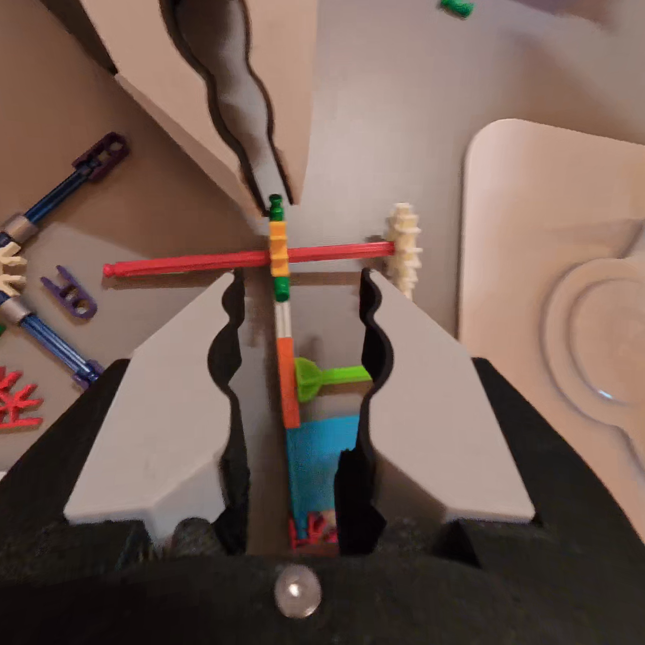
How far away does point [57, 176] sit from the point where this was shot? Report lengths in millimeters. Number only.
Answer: 167
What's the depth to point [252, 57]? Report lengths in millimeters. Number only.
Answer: 120
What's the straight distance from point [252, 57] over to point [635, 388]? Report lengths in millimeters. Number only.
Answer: 227
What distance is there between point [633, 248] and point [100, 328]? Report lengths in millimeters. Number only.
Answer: 270
